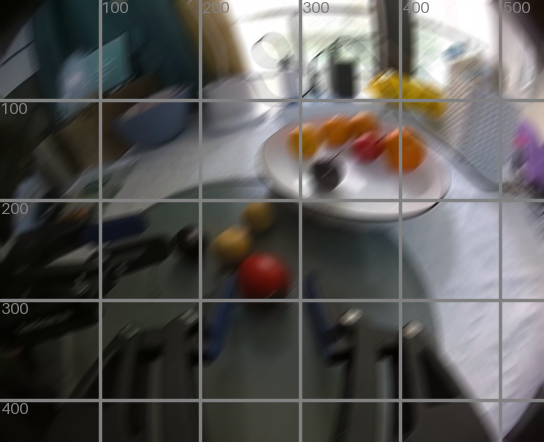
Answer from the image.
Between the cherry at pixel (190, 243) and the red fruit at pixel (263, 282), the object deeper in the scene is the cherry.
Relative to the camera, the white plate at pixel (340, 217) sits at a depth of 122 mm.
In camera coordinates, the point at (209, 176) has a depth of 235 mm.
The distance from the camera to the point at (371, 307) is 112 mm.
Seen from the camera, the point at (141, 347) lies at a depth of 57 mm.
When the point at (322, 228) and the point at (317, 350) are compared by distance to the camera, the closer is the point at (317, 350).
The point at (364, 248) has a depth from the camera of 140 mm.
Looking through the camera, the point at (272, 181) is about 151 mm away.
